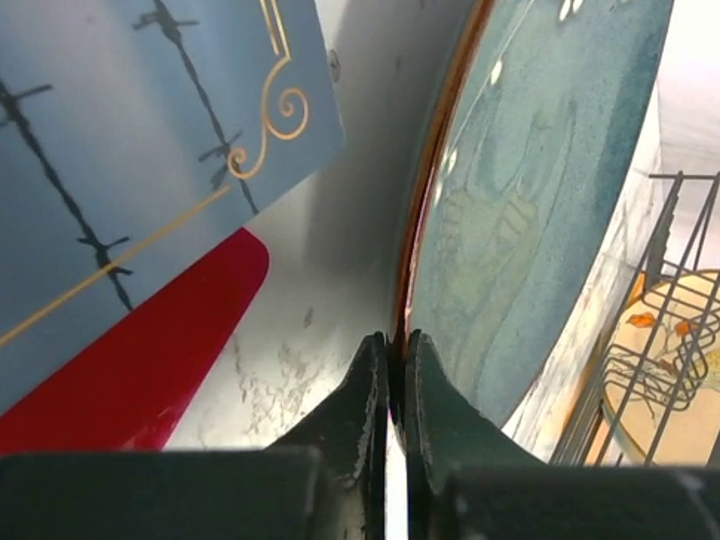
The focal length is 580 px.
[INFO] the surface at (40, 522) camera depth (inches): 1.3
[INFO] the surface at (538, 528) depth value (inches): 1.2
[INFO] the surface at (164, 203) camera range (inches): 3.0
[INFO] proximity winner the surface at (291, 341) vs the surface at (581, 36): surface at (291, 341)
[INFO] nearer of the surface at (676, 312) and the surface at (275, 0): surface at (275, 0)
